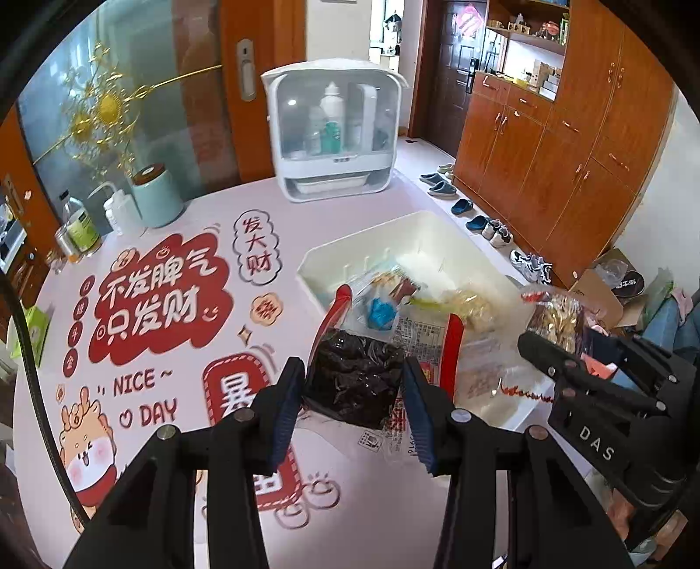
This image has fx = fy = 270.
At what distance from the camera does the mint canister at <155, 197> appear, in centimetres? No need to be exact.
44 centimetres

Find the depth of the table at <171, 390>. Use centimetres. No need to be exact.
29 centimetres

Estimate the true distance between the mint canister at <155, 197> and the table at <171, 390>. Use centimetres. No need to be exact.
41 centimetres

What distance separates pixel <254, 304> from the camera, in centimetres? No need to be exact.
38 centimetres

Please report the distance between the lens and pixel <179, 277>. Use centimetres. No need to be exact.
41 centimetres

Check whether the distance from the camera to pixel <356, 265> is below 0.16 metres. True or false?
false

